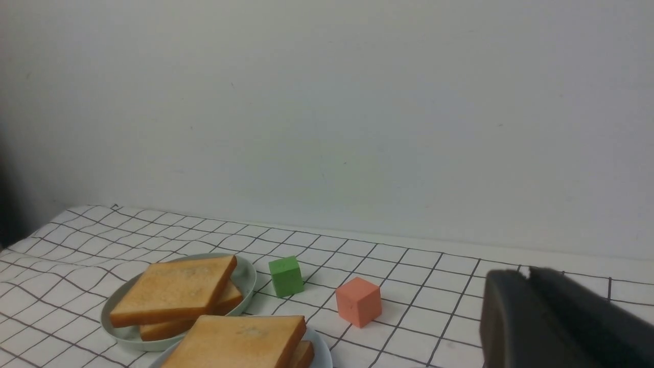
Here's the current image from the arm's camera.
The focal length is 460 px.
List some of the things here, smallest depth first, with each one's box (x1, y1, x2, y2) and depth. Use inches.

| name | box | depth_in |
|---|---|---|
| toasted bread slice | [162, 315, 306, 368] | 17.1 |
| orange cube | [335, 277, 382, 328] | 19.5 |
| toasted bread slice | [109, 256, 237, 328] | 21.6 |
| toasted bread slice | [139, 281, 243, 341] | 21.9 |
| green cube | [269, 256, 304, 297] | 22.5 |
| round plate | [101, 253, 257, 351] | 24.3 |

